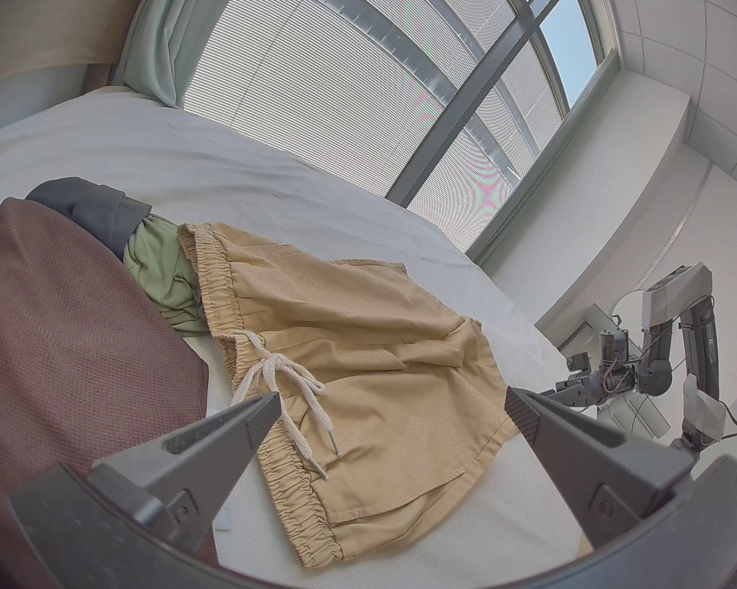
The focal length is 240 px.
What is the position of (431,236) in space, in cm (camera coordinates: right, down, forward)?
(32.1, -29.8, 118.9)

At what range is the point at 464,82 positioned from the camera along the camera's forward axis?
104.4 cm

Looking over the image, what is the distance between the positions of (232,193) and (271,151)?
540mm

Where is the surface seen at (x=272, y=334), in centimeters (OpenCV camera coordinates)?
(-8.4, 3.6, 20.4)

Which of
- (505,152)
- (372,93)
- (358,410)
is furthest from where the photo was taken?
(505,152)

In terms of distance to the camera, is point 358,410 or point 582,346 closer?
point 358,410

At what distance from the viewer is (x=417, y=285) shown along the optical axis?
0.528 metres

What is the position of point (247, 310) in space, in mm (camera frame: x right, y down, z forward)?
(-107, 15, 202)

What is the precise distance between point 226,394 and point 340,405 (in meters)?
0.099

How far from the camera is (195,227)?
0.675 feet

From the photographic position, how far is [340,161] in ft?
3.912

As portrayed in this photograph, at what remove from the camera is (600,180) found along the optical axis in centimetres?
125.1

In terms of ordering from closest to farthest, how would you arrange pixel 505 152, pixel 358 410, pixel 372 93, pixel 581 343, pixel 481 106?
1. pixel 358 410
2. pixel 372 93
3. pixel 481 106
4. pixel 505 152
5. pixel 581 343

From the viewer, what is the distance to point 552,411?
6.1cm

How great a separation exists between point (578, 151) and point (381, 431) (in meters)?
2.436

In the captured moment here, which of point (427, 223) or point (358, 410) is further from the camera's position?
point (427, 223)

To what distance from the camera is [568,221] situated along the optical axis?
149.7 cm

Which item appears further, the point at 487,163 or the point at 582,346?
the point at 582,346

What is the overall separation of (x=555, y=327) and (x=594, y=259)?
90.6 cm

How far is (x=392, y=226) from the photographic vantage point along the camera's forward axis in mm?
889

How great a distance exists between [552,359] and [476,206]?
135.1 centimetres

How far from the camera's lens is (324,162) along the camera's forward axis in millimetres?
1161

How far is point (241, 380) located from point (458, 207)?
1814 mm
